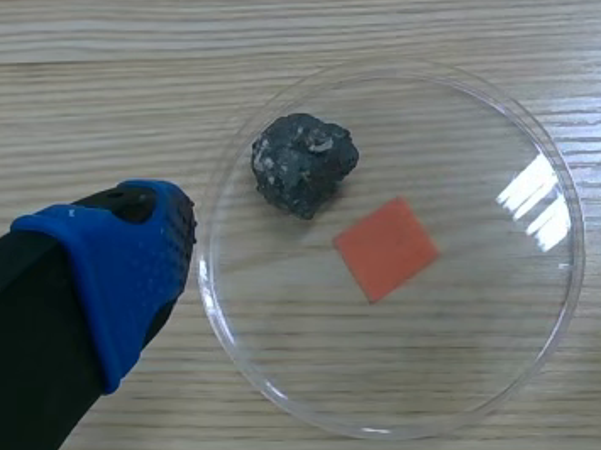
Before I do anything, I need to know how wide the dark mineral is.
About 22 millimeters.

depth of the dark mineral
Estimated at 153 millimeters.

